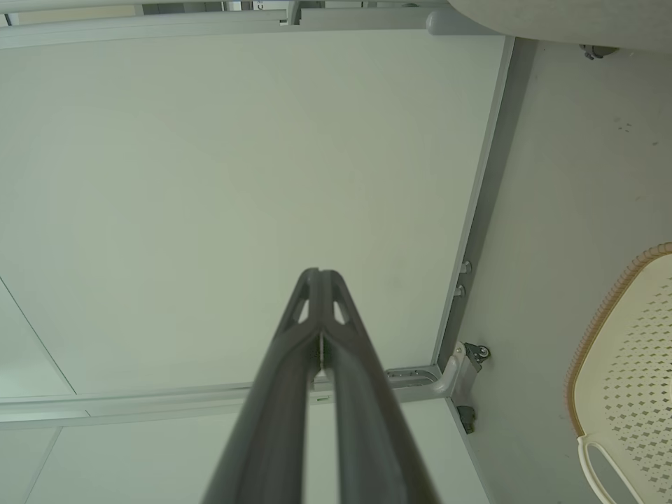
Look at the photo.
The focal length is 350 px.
[request] Depth estimate for pixel (71, 106), please. Use a full sentence.
[reply] In this image, the depth of pixel (71, 106) is roughly 61.8 cm.
[request] Identify the one closer to the camera: the basket near (652, 379) or pixel (1, 425). Use a full sentence.
[reply] In this photo, of the basket near (652, 379) and pixel (1, 425), the one closer to the camera is the basket near (652, 379).
[request] Estimate the real-world distance between pixel (123, 100) and pixel (578, 80). Use a full sentence.
[reply] distance from pixel (123, 100) to pixel (578, 80) is roughly 82.5 cm
[request] I'd like the distance from the camera to pixel (578, 80). Use a full sentence.
[reply] Pixel (578, 80) sits 60.3 cm from the camera.
[request] Which is nearest the camera out of pixel (123, 100) and pixel (162, 227)? Use a full sentence.
[reply] Of pixel (162, 227) and pixel (123, 100), the one nearer the lens is pixel (123, 100).
[request] Say whether pixel (542, 61) is located less than 200 cm from the camera that shot this.
[reply] yes
[request] what depth is pixel (9, 59) at
Use a full sentence.
[reply] Pixel (9, 59) lies at roughly 56.1 cm from the camera.
